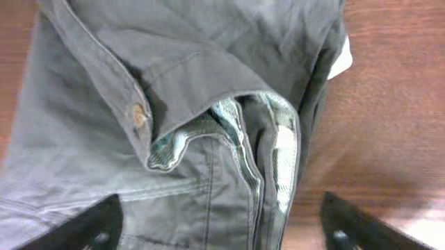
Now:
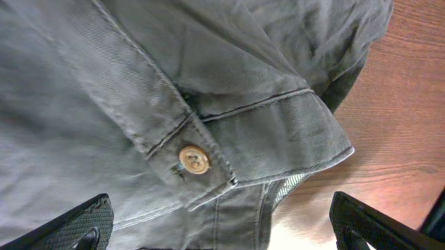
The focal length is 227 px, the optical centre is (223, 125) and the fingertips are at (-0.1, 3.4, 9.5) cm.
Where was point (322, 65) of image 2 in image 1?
[295, 61]
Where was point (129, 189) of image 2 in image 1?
[123, 166]
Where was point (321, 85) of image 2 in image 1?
[303, 79]
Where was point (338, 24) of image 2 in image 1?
[286, 22]
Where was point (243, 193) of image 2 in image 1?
[229, 188]
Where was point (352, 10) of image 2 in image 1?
[292, 7]
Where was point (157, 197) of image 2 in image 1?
[143, 176]
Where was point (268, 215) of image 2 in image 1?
[268, 224]
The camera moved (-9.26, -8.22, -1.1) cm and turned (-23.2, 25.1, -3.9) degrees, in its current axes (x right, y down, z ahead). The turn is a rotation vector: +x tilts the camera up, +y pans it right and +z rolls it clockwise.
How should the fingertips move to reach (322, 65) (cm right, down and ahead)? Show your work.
In image 1: (295, 61)
Lens distortion: small
Without the rotation = (295, 61) rotated by (23.2, -25.1, 3.9) degrees = (205, -50)
Disparity in x = 205 − 322 = -117 px
Pixels from centre = 205 − 223 = -18 px
Depth = (focal length × move right − pixels from centre × move ahead) / disparity = (227 × (-9.26) − (-18) × (-1.1)) / (-117) = (-2102.02 − 19.8) / (-117) = -2121.82 / (-117) = 18.1 cm
Right of the camera = (x − centre x) × depth / focal length = (322 − 223) × 18.1 / 227 = 7.9 cm
Down from the camera = (y − centre y) × depth / focal length = (65 − 125) × 18.1 / 227 = -4.8 cm
Offset = (right, down, depth) − fingertips = (7.9, -4.8, 18.1) − (-0.1, 3.4, 9.5) = (8.0, -8.2, 8.6) cm
Is that point where the fingertips would close? no
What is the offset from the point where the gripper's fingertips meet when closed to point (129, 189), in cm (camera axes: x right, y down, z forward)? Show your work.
In image 1: (123, 166)
Lens distortion: small
Without the rotation = (123, 166) rotated by (23.2, -25.1, 3.9) degrees = (-42, 54)
Disparity in x = -42 − 129 = -171 px
Pixels from centre = -42 − 223 = -265 px
Depth = (focal length × move right − pixels from centre × move ahead) / disparity = (227 × (-9.26) − (-265) × (-1.1)) / (-171) = (-2102.02 − 291.5) / (-171) = -2393.52 / (-171) = 14.0 cm
Right of the camera = (x − centre x) × depth / focal length = (129 − 223) × 14.0 / 227 = -5.8 cm
Down from the camera = (y − centre y) × depth / focal length = (189 − 125) × 14.0 / 227 = 3.9 cm
Offset = (right, down, depth) − fingertips = (-5.8, 3.9, 14.0) − (-0.1, 3.4, 9.5) = (-5.7, 0.5, 4.5) cm
Is that point where the fingertips would close? no
